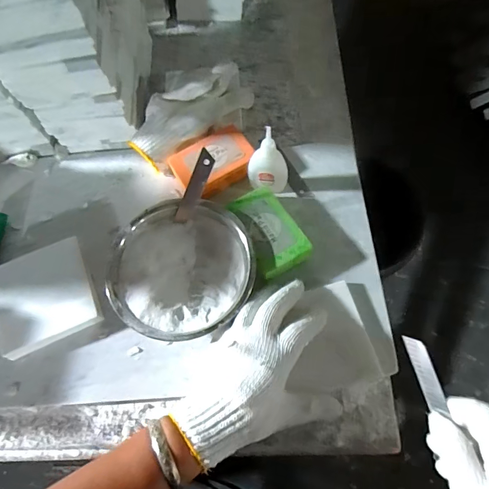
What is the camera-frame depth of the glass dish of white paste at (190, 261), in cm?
40.8
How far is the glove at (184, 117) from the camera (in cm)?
48.5
